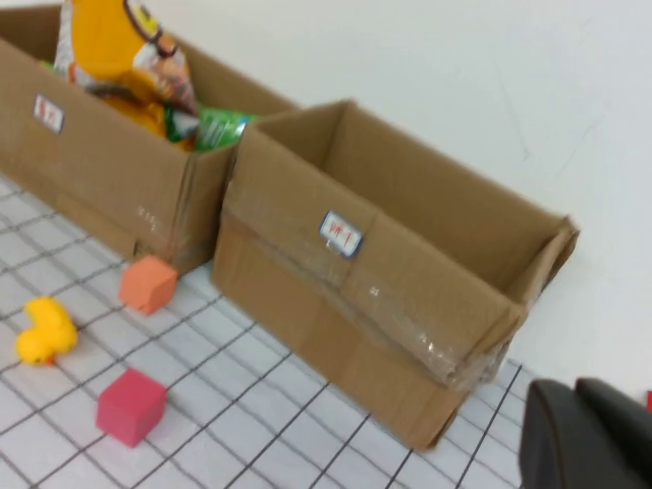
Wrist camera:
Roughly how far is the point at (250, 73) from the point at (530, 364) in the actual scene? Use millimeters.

Estimated: 472mm.

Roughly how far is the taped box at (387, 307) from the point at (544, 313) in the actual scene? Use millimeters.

Estimated: 263mm.

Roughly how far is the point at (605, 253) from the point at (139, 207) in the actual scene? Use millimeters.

Estimated: 459mm.

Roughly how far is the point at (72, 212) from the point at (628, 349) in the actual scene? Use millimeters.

Estimated: 591mm.

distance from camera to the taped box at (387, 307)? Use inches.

Depth: 19.6in.

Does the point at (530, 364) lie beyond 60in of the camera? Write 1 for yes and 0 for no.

0

